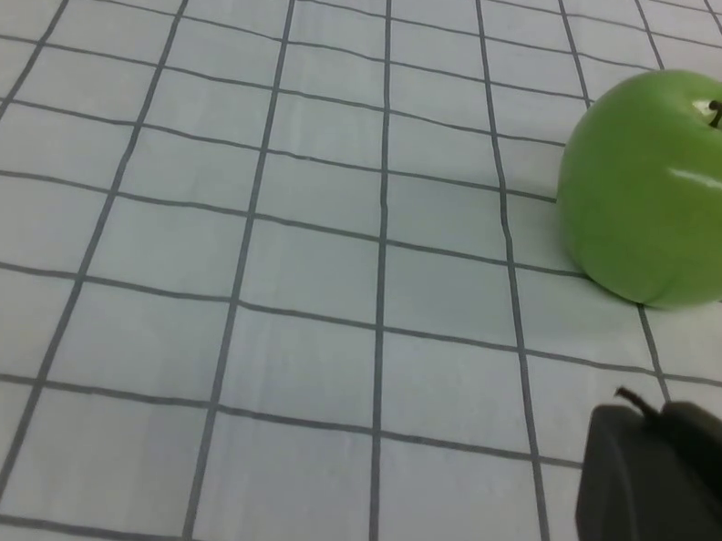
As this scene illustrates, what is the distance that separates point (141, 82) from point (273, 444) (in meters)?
0.171

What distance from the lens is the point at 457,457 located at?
0.799 ft

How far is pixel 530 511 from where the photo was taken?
23.7 cm

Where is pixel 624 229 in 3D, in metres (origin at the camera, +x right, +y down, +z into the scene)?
(0.087, -0.014, 0.276)

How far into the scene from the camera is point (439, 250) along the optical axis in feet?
0.989

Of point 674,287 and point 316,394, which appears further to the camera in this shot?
point 674,287

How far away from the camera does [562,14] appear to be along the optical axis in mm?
449

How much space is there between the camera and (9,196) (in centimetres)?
27.4

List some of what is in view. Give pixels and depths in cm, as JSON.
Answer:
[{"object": "green apple", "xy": [685, 185], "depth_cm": 26.3}]

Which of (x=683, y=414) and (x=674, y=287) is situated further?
(x=674, y=287)

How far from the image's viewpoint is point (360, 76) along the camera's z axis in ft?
1.205

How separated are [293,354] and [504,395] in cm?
6.8

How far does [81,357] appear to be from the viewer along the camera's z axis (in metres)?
0.238

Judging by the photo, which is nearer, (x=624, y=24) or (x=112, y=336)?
(x=112, y=336)

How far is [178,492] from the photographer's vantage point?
0.217 m

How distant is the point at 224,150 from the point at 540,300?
5.13 inches

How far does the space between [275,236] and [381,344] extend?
5.6 cm

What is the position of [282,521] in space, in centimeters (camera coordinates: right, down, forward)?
(-2.1, 6.6, 21.8)
